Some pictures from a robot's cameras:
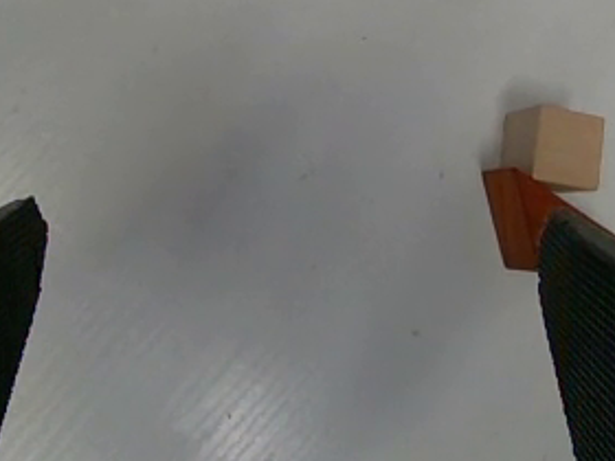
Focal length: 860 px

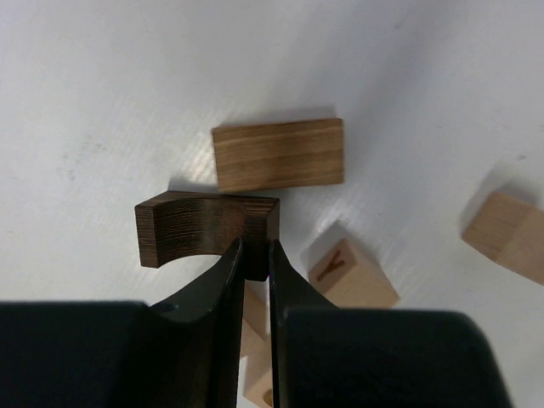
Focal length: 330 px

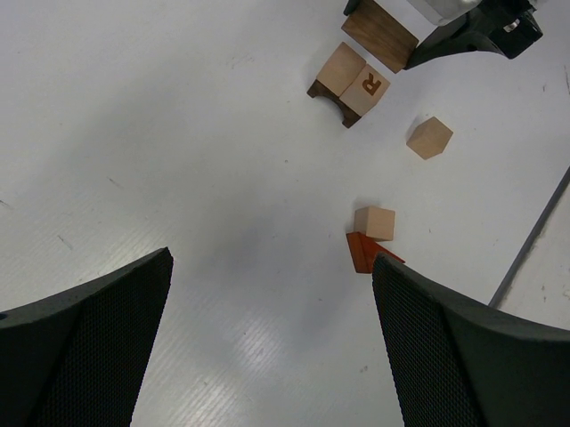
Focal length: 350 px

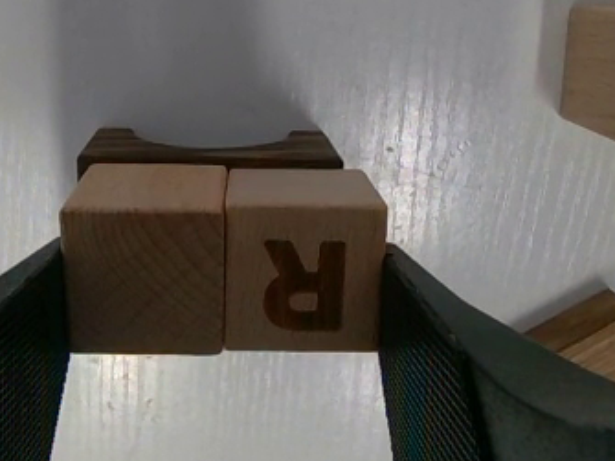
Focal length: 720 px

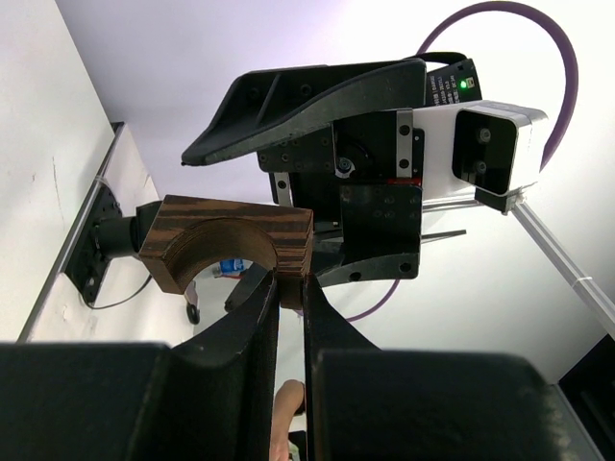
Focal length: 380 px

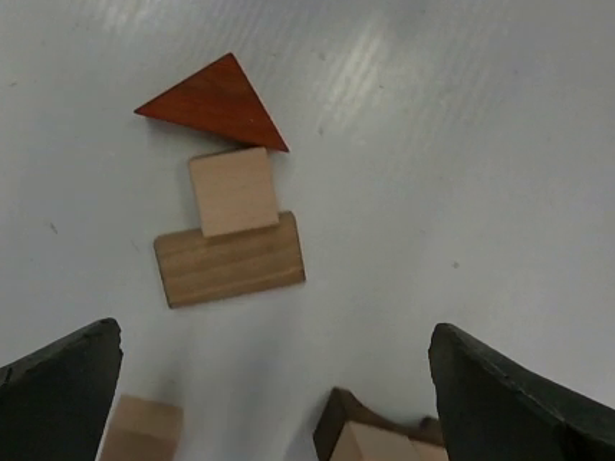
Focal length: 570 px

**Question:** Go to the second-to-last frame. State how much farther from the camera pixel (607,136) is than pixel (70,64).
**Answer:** around 348 mm

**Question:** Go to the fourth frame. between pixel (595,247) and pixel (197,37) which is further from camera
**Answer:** pixel (595,247)

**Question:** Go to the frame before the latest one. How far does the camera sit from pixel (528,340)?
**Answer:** around 1748 mm

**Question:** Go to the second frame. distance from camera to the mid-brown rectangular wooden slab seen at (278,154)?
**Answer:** around 151 mm

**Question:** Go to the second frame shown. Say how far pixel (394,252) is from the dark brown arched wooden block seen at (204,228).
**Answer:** around 102 mm

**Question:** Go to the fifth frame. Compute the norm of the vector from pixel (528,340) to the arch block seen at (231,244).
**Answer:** around 1983 mm

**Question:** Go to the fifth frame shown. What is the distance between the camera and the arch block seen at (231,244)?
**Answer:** around 158 mm

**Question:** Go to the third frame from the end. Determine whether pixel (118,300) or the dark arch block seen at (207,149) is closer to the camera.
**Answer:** pixel (118,300)

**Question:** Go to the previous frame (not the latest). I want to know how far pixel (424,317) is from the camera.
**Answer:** around 1447 mm

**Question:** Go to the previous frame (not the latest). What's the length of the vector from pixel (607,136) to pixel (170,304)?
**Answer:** around 1209 mm

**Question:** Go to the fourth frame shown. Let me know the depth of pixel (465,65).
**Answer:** around 187 mm

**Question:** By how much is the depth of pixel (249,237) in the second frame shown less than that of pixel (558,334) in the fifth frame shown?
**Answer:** 1622 mm

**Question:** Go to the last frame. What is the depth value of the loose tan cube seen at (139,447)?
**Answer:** around 228 mm

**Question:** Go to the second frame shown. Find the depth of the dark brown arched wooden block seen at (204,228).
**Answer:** around 159 mm

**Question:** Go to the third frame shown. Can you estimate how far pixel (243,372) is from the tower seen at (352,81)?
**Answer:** around 284 mm

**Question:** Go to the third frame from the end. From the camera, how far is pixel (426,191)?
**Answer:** around 198 mm

